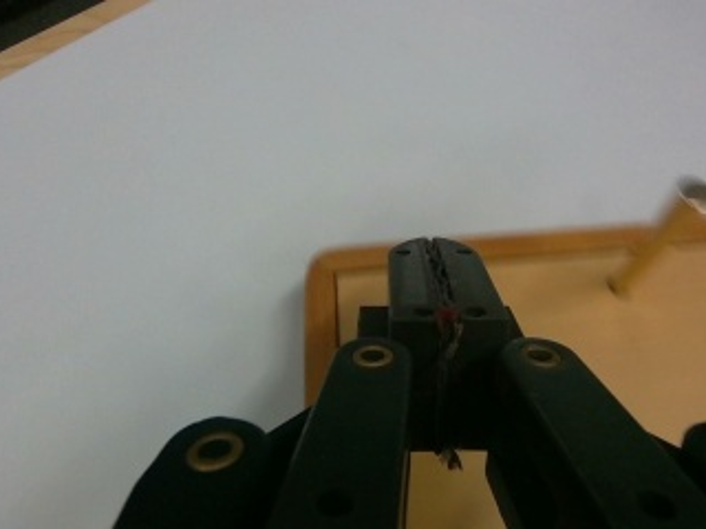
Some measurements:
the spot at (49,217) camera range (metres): 0.19
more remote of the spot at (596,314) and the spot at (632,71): spot at (632,71)
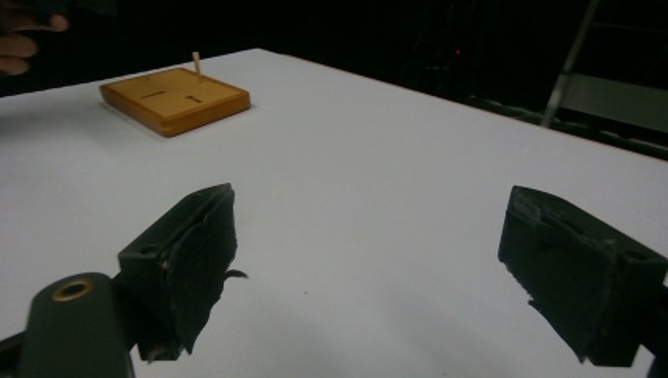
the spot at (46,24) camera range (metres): 0.34
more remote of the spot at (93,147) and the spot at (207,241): spot at (93,147)
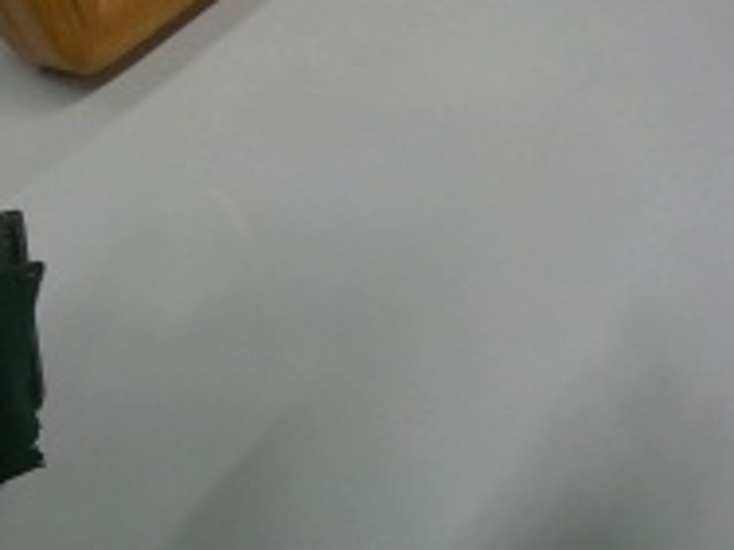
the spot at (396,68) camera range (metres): 0.17
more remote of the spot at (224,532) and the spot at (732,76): spot at (732,76)
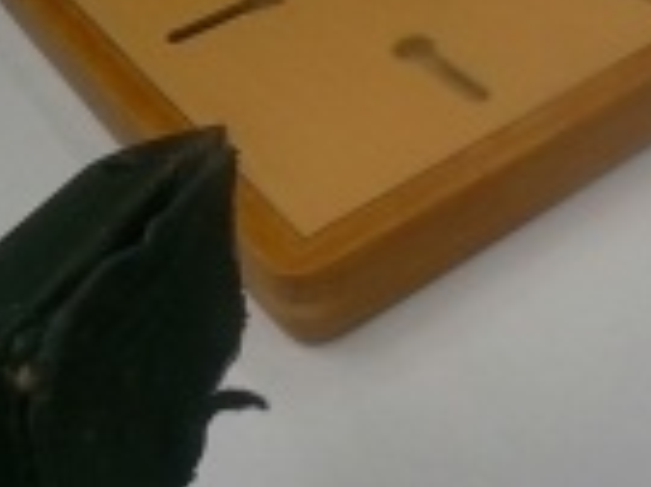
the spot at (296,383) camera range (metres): 0.20
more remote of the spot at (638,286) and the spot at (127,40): spot at (127,40)
